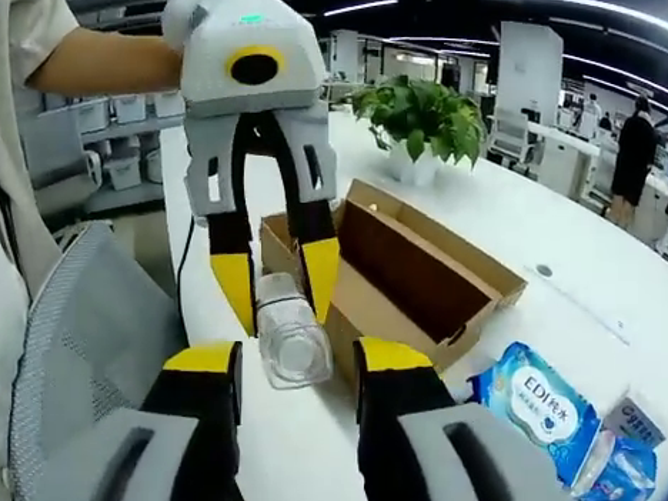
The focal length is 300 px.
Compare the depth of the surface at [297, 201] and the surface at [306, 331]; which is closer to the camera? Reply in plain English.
The surface at [306, 331] is closest.

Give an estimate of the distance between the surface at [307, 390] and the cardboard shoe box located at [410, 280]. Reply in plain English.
Somewhere around 197 millimeters.

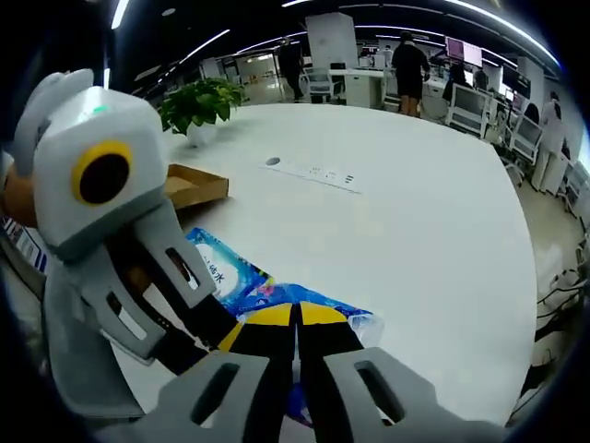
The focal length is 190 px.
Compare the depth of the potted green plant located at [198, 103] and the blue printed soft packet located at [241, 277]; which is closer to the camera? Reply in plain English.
The blue printed soft packet is closest.

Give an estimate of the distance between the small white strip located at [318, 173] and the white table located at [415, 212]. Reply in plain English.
Somewhere around 223 millimeters.

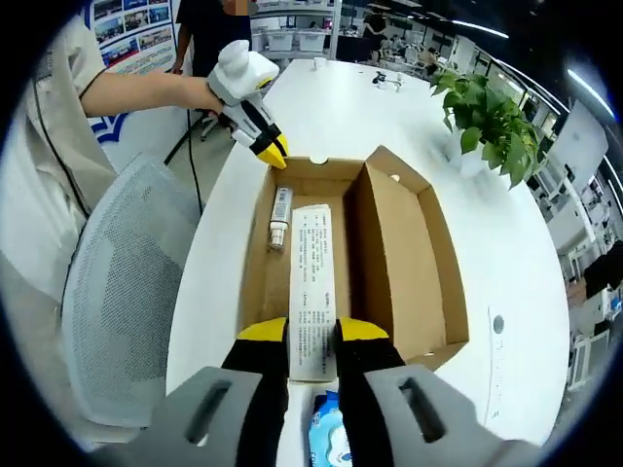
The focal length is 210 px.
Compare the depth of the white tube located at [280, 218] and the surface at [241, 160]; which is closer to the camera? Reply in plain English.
The white tube located at [280, 218] is closest.

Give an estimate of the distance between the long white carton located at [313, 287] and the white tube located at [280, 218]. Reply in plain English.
Somewhere around 208 millimeters.

